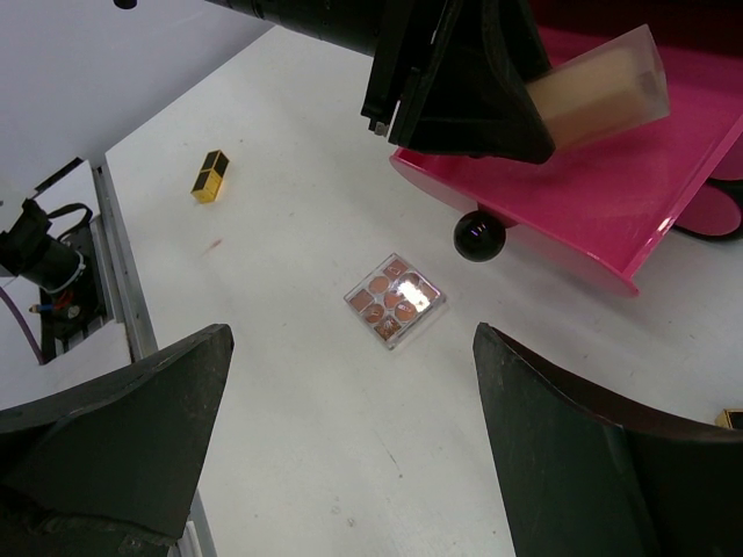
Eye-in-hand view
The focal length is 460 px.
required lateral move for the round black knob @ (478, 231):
right
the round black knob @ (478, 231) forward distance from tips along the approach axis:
11.0 cm
